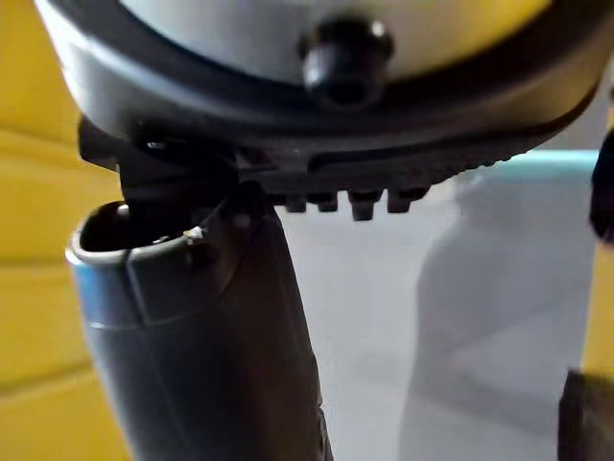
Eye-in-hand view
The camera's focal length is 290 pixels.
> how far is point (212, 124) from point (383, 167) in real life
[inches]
I'd say 1.6 inches.
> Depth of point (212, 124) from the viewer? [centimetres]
5.6 centimetres.
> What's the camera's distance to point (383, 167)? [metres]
It's about 0.073 metres away.
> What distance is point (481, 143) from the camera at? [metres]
About 0.065 metres from the camera.
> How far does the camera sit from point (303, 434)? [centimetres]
I'd say 7.3 centimetres.
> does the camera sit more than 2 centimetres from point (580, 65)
yes
